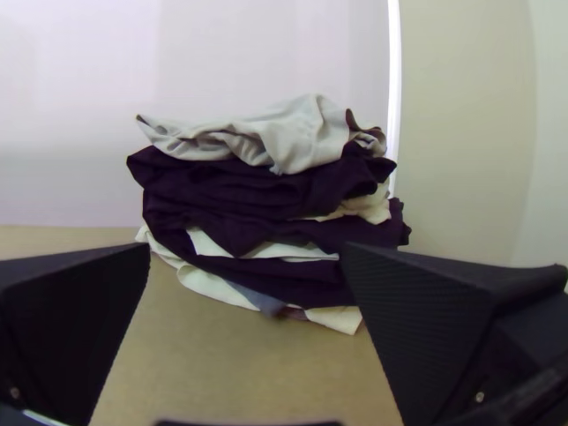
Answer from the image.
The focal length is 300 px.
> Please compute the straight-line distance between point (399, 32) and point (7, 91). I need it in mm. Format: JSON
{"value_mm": 970}
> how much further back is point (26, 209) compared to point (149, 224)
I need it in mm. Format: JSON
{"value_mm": 149}
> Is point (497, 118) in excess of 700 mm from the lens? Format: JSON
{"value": false}
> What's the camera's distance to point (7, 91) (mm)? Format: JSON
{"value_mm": 419}
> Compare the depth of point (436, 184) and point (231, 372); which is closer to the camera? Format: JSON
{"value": "point (231, 372)"}
